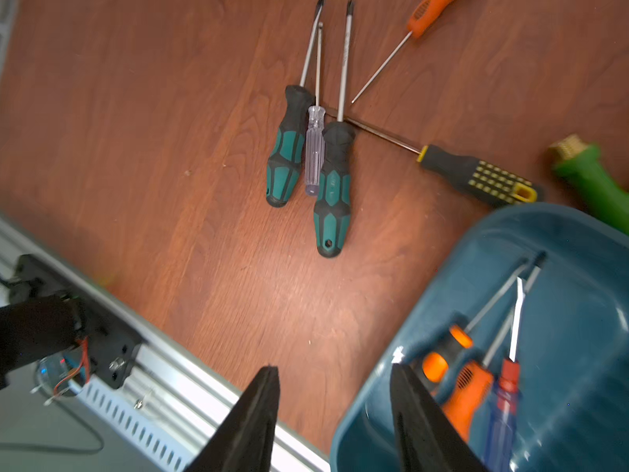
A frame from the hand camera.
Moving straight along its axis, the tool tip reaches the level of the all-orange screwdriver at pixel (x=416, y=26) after 0.206 m.
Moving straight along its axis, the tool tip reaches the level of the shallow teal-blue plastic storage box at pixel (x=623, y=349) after 0.079 m.
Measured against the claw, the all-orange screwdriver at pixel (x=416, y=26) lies right.
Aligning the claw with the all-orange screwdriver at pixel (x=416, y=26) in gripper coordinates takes 0.061 m to the right and 0.133 m up.
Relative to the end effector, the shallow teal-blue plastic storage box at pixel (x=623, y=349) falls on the right.
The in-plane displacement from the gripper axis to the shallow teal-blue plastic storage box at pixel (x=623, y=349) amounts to 0.209 m to the right and 0.072 m down.
